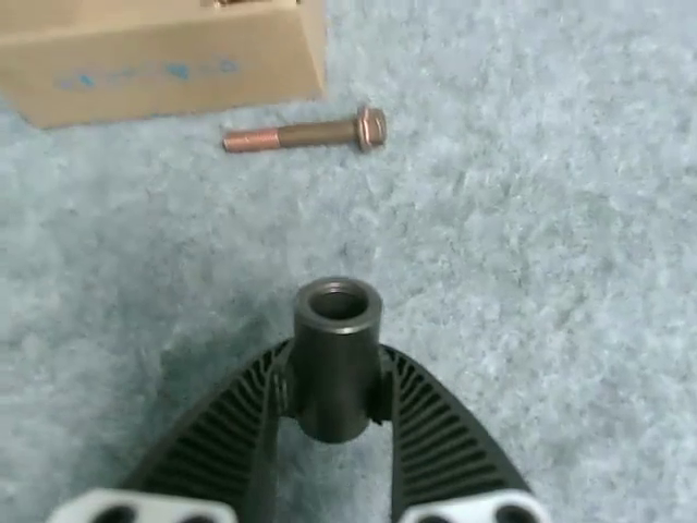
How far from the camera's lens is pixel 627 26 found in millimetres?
229

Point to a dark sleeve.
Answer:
(335, 316)

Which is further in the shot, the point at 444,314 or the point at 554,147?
the point at 554,147

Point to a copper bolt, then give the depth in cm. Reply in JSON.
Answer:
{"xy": [306, 133], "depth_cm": 21.9}

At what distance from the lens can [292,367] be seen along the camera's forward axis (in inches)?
4.57

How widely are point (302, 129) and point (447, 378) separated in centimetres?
12.5

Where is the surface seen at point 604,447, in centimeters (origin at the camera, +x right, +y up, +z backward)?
(7.8, -5.9, -15.7)

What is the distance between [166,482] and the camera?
78 mm

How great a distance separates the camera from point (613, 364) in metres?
0.17

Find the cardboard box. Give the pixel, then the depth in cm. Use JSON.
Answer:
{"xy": [164, 76], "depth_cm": 22.2}

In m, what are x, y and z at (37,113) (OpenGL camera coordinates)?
(-0.159, 0.073, -0.242)

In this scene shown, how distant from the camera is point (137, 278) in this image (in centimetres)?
20.8

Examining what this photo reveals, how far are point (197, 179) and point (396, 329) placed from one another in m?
0.12

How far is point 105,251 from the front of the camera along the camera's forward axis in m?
0.22

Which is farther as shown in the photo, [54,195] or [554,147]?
[54,195]

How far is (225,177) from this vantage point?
8.84 inches

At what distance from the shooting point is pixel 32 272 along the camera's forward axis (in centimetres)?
21.7

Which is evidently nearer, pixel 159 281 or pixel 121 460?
pixel 121 460

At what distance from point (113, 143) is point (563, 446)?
23.6 cm

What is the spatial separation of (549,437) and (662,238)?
8.5 cm
